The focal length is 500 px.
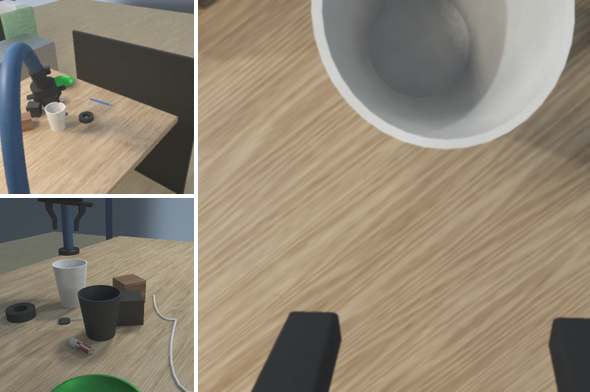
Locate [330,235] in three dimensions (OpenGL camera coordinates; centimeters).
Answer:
(-3.3, -2.1, -26.6)

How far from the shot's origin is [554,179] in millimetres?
265

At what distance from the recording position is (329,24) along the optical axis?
15.8 centimetres

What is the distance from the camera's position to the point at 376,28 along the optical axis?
0.24 m

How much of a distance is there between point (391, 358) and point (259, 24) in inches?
7.38

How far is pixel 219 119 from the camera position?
0.826 ft

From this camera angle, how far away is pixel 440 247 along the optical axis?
0.886 ft

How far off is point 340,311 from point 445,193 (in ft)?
0.28

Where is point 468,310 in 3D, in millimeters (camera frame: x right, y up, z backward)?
(42, -65, -279)

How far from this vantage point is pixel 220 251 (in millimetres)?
265

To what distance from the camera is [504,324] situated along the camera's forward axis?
11.08 inches

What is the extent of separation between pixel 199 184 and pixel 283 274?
0.06 m

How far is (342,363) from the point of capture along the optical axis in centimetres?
28.1

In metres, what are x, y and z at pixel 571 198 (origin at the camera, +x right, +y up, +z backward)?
(0.099, -0.002, -0.268)

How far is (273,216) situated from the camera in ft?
0.86
